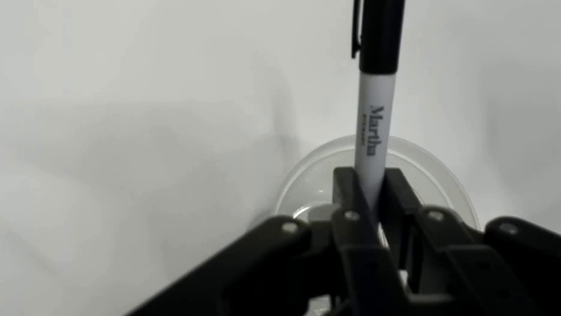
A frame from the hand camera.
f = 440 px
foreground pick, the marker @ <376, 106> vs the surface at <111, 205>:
the marker @ <376, 106>
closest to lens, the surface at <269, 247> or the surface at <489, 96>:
the surface at <269, 247>
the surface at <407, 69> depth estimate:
329 mm
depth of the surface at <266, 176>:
300 mm
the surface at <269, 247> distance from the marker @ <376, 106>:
70 mm
